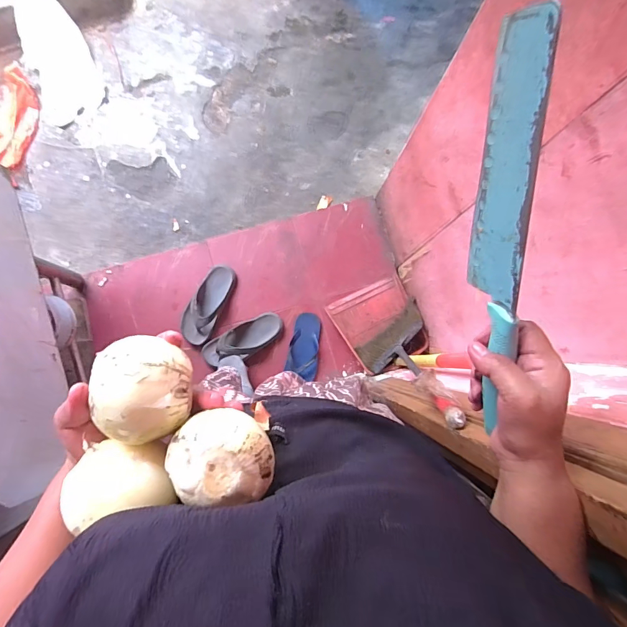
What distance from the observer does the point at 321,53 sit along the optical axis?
5.003ft

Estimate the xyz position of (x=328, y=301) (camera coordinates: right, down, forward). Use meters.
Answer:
(0.050, -0.035, 1.335)

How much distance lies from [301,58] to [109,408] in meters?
1.630

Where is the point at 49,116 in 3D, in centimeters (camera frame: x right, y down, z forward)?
(-94.5, -69.8, 143.3)

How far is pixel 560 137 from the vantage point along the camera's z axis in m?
0.558

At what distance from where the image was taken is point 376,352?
4.215 ft

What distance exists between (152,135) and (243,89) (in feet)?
1.244

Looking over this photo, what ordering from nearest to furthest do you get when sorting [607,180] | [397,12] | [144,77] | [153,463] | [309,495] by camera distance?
[309,495], [153,463], [607,180], [144,77], [397,12]

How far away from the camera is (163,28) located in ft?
4.931

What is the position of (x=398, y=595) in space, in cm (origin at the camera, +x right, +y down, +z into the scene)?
(3.8, 12.7, 16.5)

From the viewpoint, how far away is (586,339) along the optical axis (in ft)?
1.943

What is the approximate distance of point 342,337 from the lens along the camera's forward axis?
1.309m

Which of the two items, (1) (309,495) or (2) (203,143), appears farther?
(2) (203,143)

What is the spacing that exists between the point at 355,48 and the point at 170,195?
0.920 meters

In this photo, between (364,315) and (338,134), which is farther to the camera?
(338,134)

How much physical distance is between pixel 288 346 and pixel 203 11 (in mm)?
1297

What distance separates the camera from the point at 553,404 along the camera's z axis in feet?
0.888

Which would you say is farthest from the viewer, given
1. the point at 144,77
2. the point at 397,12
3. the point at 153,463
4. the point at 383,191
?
the point at 397,12

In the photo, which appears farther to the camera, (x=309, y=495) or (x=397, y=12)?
(x=397, y=12)

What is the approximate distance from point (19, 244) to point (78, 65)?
0.941m

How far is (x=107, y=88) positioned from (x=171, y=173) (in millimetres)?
390

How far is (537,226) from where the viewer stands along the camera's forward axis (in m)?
0.599

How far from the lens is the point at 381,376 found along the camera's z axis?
1202mm
